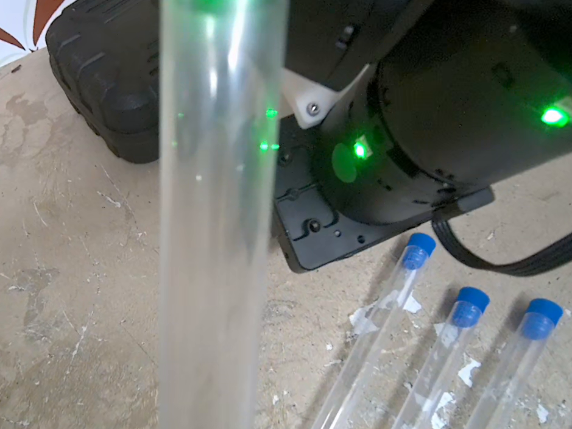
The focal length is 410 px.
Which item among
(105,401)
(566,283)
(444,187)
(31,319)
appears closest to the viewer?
(444,187)

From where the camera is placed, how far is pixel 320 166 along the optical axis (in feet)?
0.614

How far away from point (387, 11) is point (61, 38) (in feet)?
0.966

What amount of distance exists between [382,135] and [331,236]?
0.189 feet

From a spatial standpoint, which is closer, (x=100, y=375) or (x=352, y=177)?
(x=352, y=177)

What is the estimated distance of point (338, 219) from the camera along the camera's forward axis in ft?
0.634

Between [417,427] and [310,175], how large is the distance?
150 mm

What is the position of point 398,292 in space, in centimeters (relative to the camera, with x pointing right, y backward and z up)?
(7.0, -28.5, -4.9)

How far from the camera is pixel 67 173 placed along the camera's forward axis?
0.318 m

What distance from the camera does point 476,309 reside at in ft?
0.886

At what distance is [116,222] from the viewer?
296 mm

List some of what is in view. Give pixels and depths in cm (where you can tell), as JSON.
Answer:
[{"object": "blue stopper", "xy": [417, 250], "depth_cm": 29.0}, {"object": "clear test tube", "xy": [217, 213]}]

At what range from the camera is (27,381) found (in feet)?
0.745

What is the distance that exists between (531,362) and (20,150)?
39.9 centimetres

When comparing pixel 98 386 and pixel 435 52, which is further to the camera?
pixel 98 386

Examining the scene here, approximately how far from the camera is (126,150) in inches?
12.01

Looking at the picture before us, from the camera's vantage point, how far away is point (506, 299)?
293 millimetres

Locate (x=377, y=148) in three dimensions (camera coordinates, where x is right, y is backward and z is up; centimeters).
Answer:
(2.9, -14.9, 2.0)
